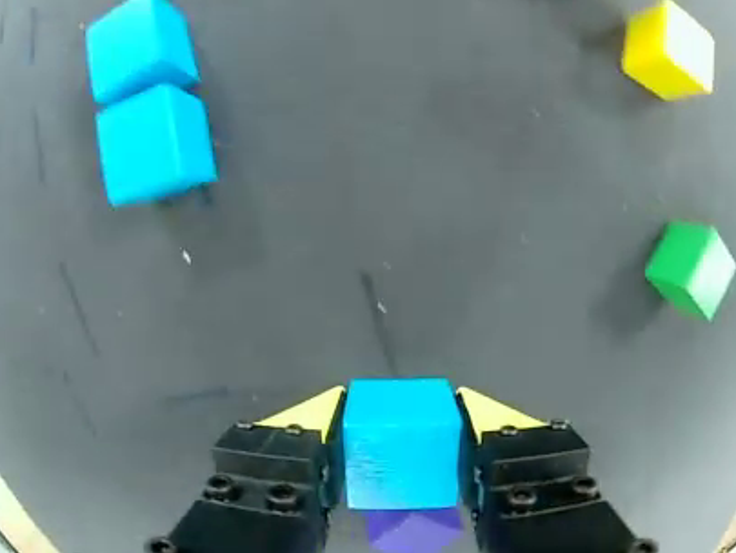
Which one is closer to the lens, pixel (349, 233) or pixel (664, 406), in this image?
Pixel (349, 233).
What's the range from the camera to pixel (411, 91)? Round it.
12 cm.
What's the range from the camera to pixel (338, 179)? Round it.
13 cm.
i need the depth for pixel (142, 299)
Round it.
14 cm.
